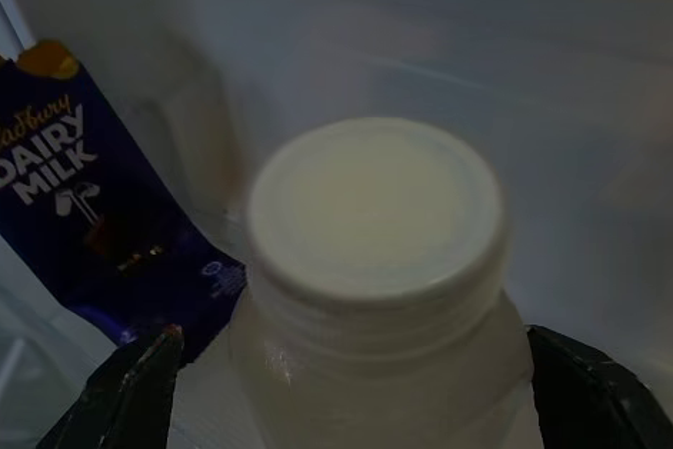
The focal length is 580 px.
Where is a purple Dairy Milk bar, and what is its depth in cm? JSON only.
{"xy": [22, 133], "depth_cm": 15.1}
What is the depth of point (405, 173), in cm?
8.8
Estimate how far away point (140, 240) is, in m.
0.183
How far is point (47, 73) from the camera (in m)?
0.152
